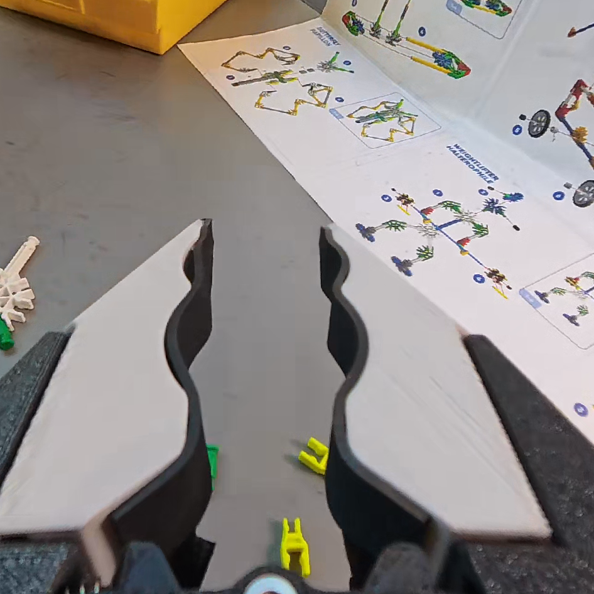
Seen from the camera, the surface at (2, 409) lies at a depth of 77 mm.
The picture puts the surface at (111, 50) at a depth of 394 mm.
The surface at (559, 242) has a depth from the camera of 327 mm.
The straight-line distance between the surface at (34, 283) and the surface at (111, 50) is 244 mm.
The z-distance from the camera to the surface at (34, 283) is 245 mm.
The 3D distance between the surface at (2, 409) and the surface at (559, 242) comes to 330 mm.
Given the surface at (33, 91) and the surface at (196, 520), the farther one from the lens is the surface at (33, 91).
